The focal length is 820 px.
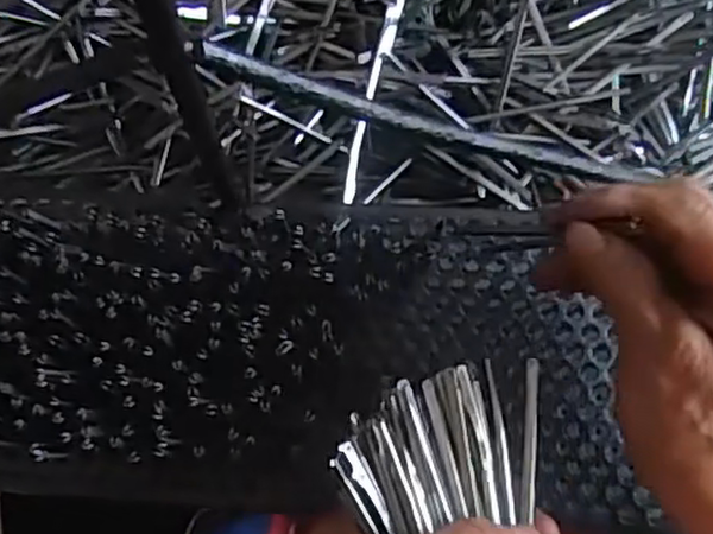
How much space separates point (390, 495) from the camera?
0.30m

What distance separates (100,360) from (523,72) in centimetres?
26.1

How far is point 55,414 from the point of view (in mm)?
330

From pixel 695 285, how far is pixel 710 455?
0.06m

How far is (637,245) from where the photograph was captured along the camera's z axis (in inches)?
11.79

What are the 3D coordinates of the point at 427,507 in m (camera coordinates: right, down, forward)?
(0.026, 0.090, 0.307)

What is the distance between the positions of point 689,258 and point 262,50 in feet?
0.81

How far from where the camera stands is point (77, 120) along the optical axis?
1.489ft

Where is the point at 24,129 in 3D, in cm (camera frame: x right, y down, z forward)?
(-18.7, -7.7, 45.3)

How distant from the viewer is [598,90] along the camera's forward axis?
17.56 inches

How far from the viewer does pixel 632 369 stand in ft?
0.99

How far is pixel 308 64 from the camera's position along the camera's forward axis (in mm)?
440

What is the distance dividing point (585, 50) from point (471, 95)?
5.9cm

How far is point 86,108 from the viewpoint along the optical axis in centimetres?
45.0

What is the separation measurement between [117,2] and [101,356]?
204 millimetres

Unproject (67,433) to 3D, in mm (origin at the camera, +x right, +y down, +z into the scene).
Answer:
(-120, 69, 327)

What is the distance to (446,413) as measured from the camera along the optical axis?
321 mm
